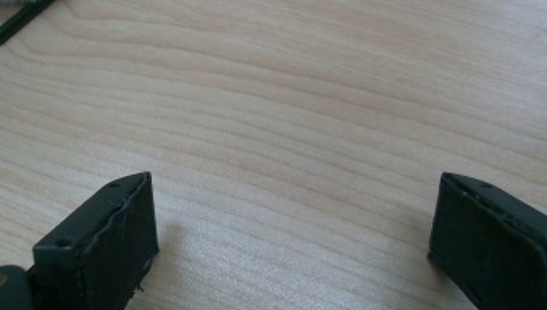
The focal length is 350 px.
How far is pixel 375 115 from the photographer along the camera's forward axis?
128 mm

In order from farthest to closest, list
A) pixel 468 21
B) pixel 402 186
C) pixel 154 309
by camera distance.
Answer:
pixel 468 21 → pixel 402 186 → pixel 154 309

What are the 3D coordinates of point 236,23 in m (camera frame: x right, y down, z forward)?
(-0.016, -0.057, 0.152)

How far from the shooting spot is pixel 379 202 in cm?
11.0

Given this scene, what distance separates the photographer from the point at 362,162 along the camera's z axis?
0.118 metres

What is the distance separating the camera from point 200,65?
0.457 feet

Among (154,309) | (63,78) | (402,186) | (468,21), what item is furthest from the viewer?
(468,21)

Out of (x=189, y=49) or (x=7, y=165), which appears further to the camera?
(x=189, y=49)

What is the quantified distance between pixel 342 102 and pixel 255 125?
0.034 meters

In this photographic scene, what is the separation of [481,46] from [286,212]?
0.111 meters

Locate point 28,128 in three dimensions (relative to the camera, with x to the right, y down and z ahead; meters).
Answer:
(-0.087, -0.009, 0.122)

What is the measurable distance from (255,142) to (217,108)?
0.020 m

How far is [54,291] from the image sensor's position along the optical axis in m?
0.057

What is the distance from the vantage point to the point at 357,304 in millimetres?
94

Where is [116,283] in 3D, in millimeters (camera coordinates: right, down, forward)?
(-31, 25, 67)

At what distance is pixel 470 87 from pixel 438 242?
70 millimetres

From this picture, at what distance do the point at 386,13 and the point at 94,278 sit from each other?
15.2 centimetres

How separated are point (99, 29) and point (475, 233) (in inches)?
6.13

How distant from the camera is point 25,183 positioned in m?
0.110

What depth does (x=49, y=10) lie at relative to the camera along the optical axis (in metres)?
0.156

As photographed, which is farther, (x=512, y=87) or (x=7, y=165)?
(x=512, y=87)

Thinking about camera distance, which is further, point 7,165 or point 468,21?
point 468,21

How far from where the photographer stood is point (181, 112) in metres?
0.127
